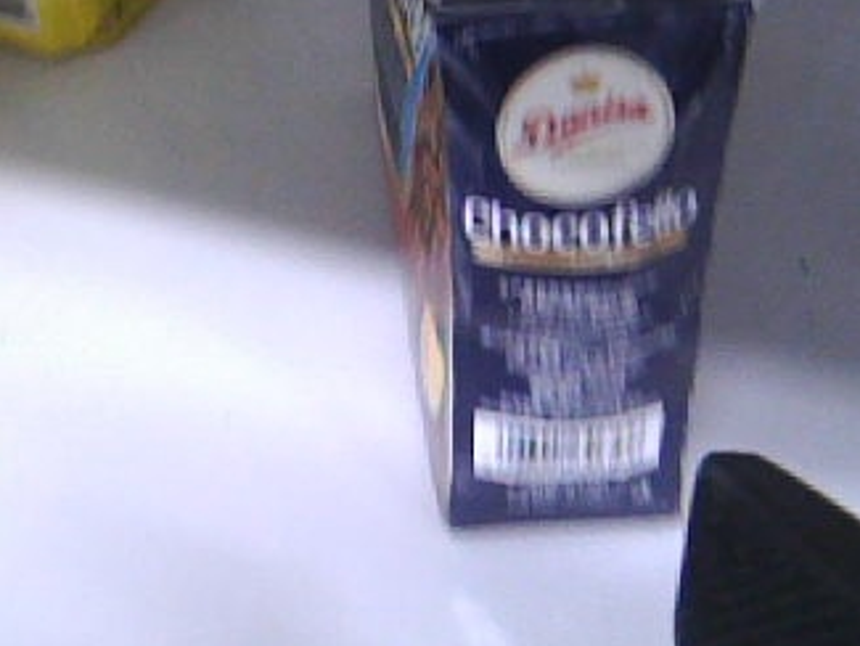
Q1. how should the end effector move to reach the cookies at (541, 115), relative to itself
Use cm.
A1. right by 3.9cm, up by 2.3cm and forward by 6.6cm

